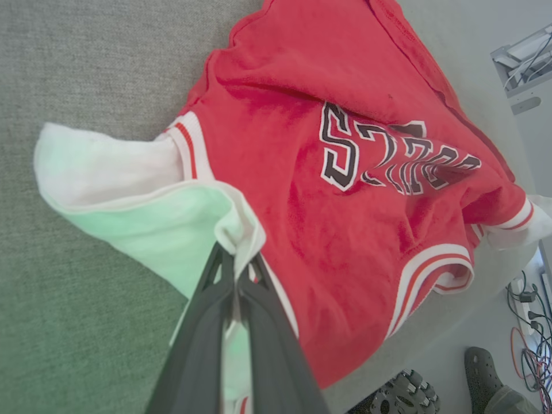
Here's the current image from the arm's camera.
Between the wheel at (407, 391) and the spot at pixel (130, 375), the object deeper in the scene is the wheel at (407, 391).
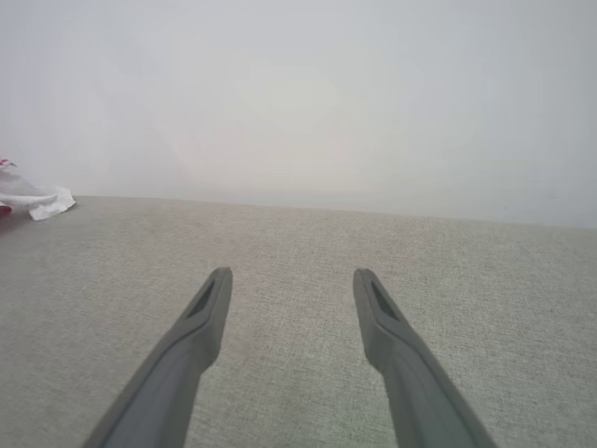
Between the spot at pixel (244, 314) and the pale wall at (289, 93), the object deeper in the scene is the pale wall at (289, 93).
